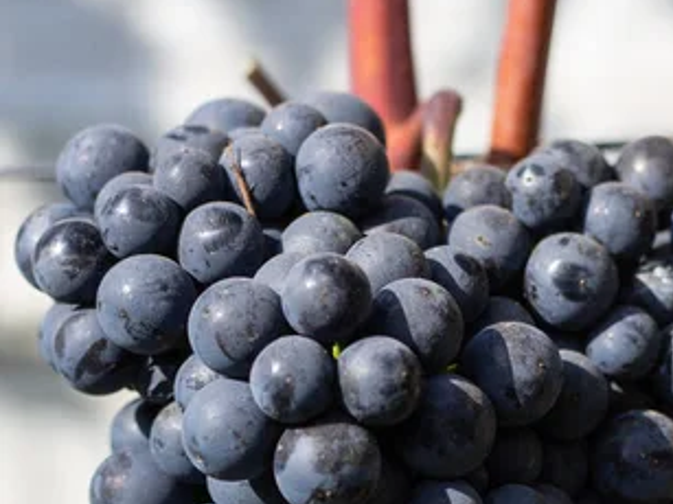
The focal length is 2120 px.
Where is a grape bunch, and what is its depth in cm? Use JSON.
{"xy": [391, 474], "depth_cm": 30.0}
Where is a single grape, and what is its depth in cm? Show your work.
Position in the image: (516, 371)
Edge pixels: (485, 327), (542, 415)
Apparent size = √((542 − 485)² + (415 − 327)²) = 105 px
Actual size ≈ 1.5 cm
Distance = focal length × actual size ÷ apparent size = 2120 × 1.5 ÷ 105 = 30.3 cm
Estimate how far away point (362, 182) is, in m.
0.311
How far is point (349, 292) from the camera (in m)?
0.286
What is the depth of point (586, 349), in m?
0.325
